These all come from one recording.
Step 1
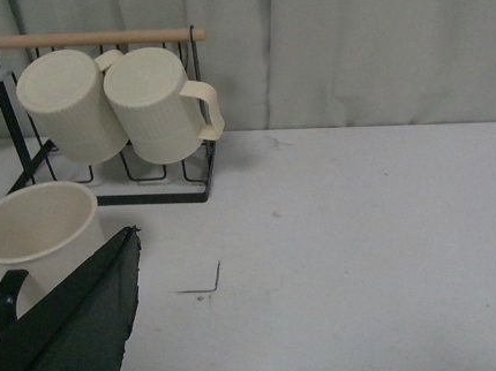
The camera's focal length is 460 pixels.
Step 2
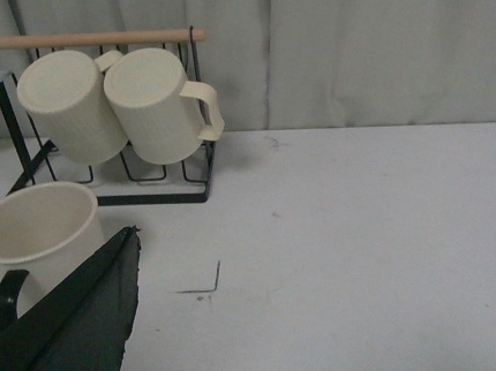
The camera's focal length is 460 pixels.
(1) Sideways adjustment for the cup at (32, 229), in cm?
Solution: 21.8 centimeters left
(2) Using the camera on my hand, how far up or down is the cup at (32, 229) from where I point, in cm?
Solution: 21.0 centimeters down
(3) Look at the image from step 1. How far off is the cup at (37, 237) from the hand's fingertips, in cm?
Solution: about 37.8 centimeters
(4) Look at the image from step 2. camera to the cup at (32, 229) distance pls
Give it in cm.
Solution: about 40.1 centimeters
